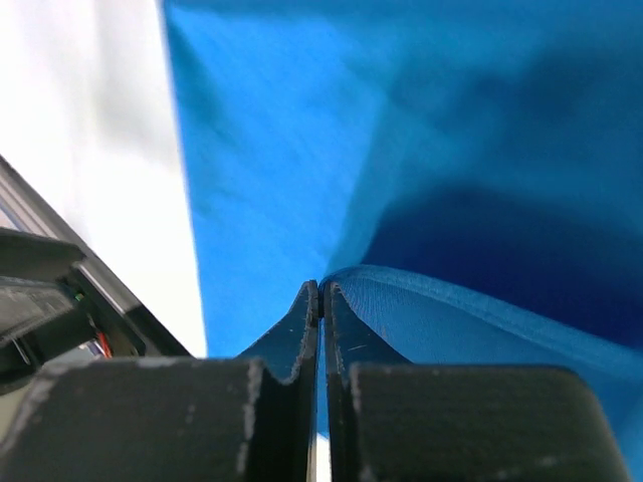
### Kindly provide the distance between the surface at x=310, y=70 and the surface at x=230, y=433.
6 inches

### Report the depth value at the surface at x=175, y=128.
10 inches

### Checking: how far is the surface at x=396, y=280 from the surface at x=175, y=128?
7 inches

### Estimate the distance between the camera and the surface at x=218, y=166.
9 inches

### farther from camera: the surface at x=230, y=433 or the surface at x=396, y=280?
The surface at x=396, y=280

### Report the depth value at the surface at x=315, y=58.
7 inches

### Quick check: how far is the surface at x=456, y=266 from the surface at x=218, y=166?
6 inches

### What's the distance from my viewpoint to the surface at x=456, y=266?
6 inches

